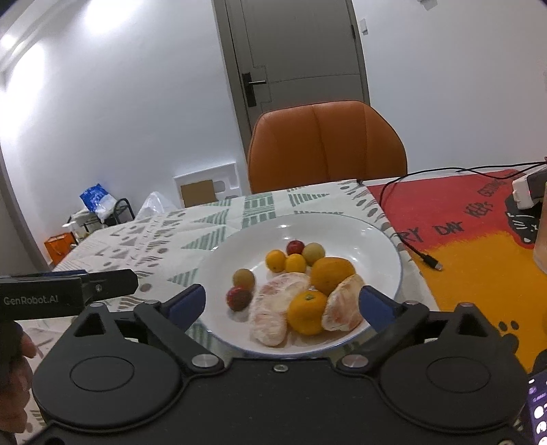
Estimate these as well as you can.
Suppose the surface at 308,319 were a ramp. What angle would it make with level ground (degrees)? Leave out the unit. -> 50
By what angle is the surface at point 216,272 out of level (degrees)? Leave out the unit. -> 42
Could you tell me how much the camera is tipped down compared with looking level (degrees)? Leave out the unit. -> 28
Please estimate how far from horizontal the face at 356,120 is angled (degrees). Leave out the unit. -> 64
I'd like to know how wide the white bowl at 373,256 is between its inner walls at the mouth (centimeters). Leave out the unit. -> 19.1
